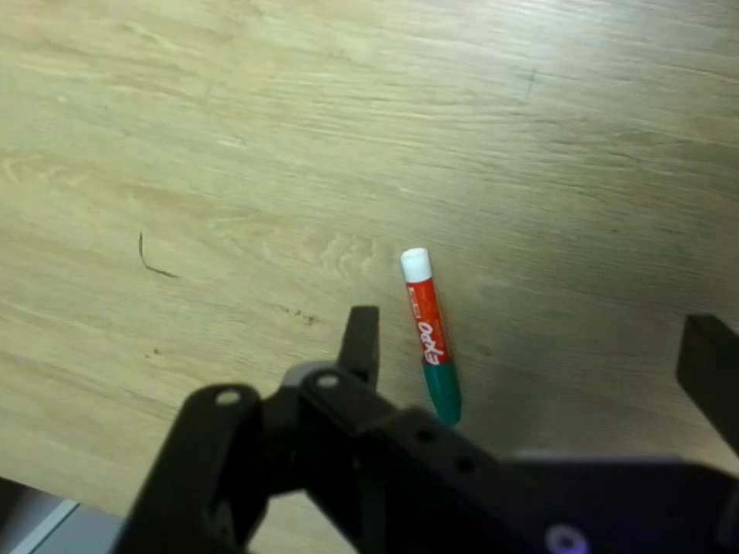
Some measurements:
Can you tell how far pixel <182, 81> is from the camera?
35.5 cm
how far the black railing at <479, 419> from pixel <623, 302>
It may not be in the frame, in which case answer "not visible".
not visible
Where in the image do you see the wooden countertop, and how far from the camera (in cm)? It may not be in the frame, in which case answer "not visible".
<145, 153>, 38.2 cm
